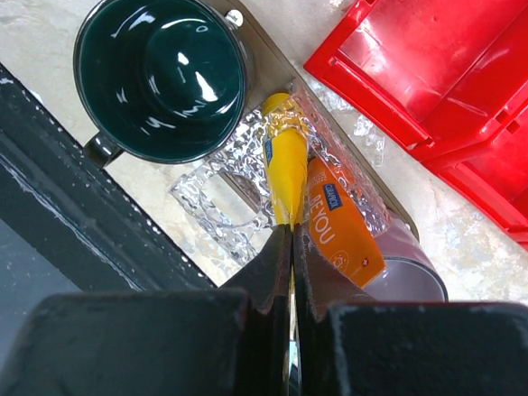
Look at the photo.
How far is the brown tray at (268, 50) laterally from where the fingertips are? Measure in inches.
left by 0.7 in
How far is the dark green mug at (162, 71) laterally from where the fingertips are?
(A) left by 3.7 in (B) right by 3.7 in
A
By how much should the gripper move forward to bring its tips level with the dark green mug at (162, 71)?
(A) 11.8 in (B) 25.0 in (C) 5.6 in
C
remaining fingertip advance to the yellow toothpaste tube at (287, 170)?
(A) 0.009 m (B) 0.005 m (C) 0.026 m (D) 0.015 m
C
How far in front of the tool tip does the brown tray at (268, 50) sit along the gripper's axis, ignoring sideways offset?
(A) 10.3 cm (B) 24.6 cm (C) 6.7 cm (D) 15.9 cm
D
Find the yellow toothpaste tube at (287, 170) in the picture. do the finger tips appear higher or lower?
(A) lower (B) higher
A
